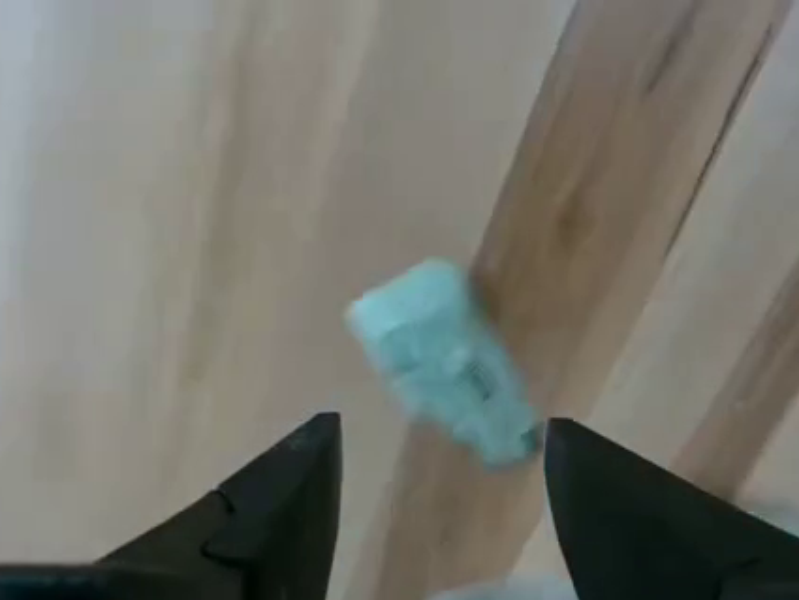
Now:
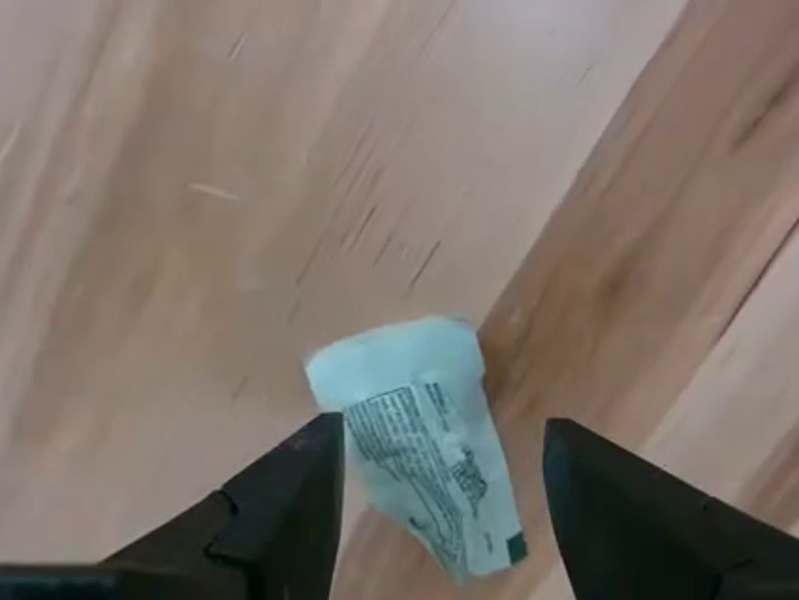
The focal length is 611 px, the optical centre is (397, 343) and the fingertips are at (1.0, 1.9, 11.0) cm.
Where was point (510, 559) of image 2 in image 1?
[525, 450]
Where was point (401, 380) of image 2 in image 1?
[415, 314]
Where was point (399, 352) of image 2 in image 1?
[411, 295]
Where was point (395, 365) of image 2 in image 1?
[410, 304]
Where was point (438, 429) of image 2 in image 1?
[444, 344]
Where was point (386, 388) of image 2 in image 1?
[405, 319]
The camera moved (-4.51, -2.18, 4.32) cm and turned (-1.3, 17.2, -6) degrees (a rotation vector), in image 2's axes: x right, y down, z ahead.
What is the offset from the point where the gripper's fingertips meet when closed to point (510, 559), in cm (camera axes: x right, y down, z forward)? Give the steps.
Same point in image 1: (525, 450)
Lens distortion: small
With the camera's turn undone = (525, 450) rotated by (1.3, -17.2, 6) degrees = (329, 437)
Parallax in x = 329 - 510 = -181 px
Pixels from centre = 329 - 397 = -68 px
Depth = (focal length * move right - pixels from centre * move ahead) / parallax = (611 * (-4.51) - (-68) * 4.32) / (-181) = (-2755.61 - (-293.76)) / (-181) = -2461.85 / (-181) = 13.6 cm
Right of the camera = (x - centre x) * depth / focal length = (510 - 397) * 13.6 / 611 = 2.5 cm
Down from the camera = (y - centre y) * depth / focal length = (559 - 343) * 13.6 / 611 = 4.8 cm
Offset = (right, down, depth) - fingertips = (2.5, 4.8, 13.6) - (1.0, 1.9, 11.0) = (1.5, 2.9, 2.6) cm
If I closed now, would that point be between the fingertips? no
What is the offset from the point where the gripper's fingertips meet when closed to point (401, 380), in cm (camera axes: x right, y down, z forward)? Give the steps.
Same point in image 1: (415, 314)
Lens distortion: small
With the camera's turn undone = (415, 314) rotated by (1.3, -17.2, 6) degrees = (232, 291)
Parallax in x = 232 - 401 = -169 px
Pixels from centre = 232 - 397 = -165 px
Depth = (focal length * move right - pixels from centre * move ahead) / parallax = (611 * (-4.51) - (-165) * 4.32) / (-169) = (-2755.61 - (-712.8)) / (-169) = -2042.81 / (-169) = 12.1 cm
Right of the camera = (x - centre x) * depth / focal length = (401 - 397) * 12.1 / 611 = 0.1 cm
Down from the camera = (y - centre y) * depth / focal length = (380 - 343) * 12.1 / 611 = 0.7 cm
Offset = (right, down, depth) - fingertips = (0.1, 0.7, 12.1) - (1.0, 1.9, 11.0) = (-0.9, -1.2, 1.1) cm
If I closed now, would that point be between the fingertips? maybe
